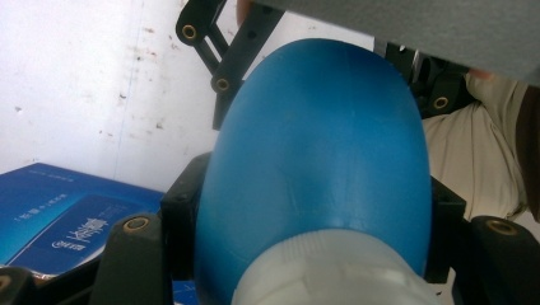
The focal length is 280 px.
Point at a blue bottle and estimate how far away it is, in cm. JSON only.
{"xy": [317, 168], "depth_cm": 6.3}
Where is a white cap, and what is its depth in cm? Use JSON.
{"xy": [330, 266], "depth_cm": 5.0}
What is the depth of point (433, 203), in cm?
7.6
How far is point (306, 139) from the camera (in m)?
0.065
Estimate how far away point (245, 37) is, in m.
0.089
